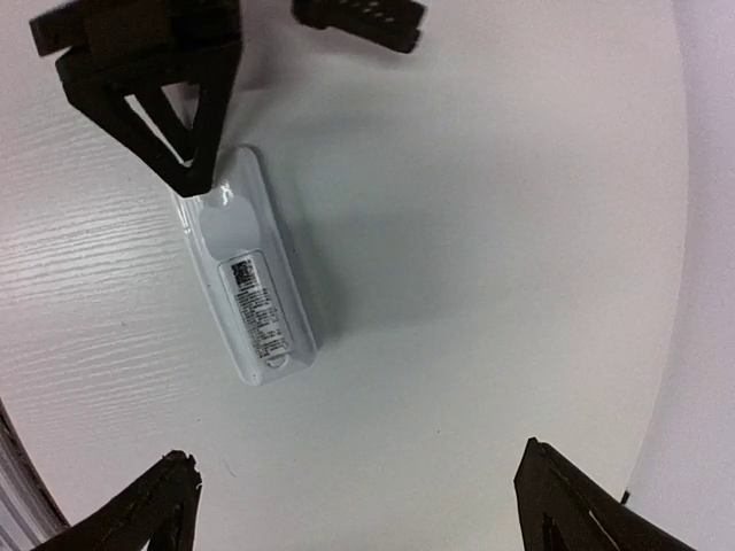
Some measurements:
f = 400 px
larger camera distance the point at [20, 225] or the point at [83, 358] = the point at [83, 358]
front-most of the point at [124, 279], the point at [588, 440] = the point at [124, 279]
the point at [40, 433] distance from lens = 18.8 cm
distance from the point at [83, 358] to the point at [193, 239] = 10.3 cm
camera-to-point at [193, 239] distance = 18.8 cm
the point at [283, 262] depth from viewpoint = 20.1 cm
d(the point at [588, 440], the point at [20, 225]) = 57.8 cm
